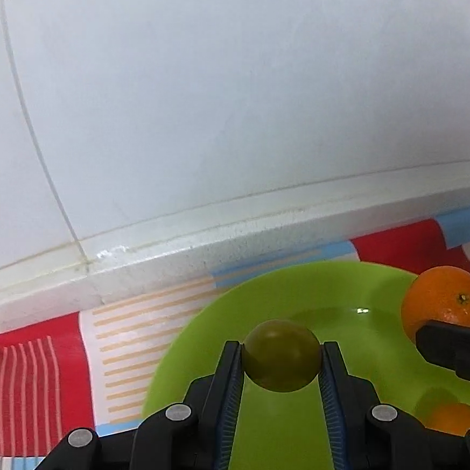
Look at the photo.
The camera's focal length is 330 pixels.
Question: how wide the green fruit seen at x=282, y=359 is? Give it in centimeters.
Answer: 2.6 cm

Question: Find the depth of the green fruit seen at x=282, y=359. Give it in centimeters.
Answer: 10.3 cm

